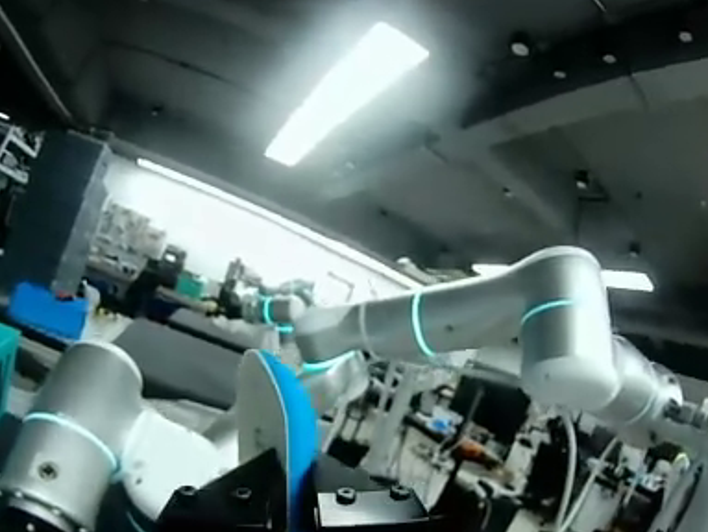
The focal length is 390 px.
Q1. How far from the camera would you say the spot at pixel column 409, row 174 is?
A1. About 4.05 m.

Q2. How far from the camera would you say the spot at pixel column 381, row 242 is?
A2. About 5.23 m.

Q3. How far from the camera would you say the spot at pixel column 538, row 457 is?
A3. About 3.27 m.

